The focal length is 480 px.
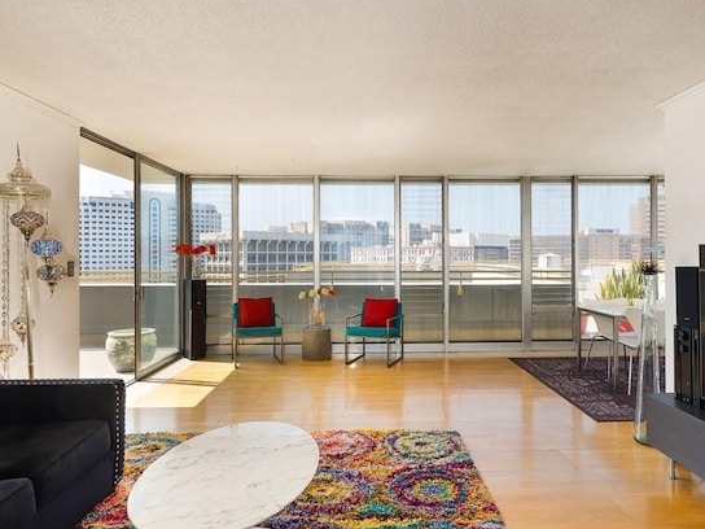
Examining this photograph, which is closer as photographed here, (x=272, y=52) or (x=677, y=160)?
(x=272, y=52)

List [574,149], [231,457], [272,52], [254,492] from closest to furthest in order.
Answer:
[254,492]
[231,457]
[272,52]
[574,149]

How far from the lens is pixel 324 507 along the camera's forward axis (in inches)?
97.8

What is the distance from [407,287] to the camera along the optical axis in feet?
23.4

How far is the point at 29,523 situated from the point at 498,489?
7.64 feet

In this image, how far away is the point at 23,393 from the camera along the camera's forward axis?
8.26ft

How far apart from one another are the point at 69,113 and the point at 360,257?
165 inches

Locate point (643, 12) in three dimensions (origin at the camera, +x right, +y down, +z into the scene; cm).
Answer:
(143, -123, 239)

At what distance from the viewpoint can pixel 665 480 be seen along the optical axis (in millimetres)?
2836

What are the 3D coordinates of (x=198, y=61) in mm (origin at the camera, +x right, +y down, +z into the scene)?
(-923, -1217, 2913)

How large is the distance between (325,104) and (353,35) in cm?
113

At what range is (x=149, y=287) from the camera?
18.5 feet

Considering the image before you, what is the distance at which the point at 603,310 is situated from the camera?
527 cm

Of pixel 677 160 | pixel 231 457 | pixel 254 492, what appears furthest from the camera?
pixel 677 160

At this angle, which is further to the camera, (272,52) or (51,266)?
(51,266)

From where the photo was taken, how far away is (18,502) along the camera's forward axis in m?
1.80

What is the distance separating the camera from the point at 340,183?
7126 mm

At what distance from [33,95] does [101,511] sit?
9.48ft

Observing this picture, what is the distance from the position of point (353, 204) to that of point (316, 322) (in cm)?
184

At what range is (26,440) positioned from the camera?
220 cm

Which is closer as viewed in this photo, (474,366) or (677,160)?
(677,160)

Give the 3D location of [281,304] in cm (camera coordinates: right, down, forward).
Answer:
(-105, 60, 709)

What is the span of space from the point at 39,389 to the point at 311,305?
4580 mm
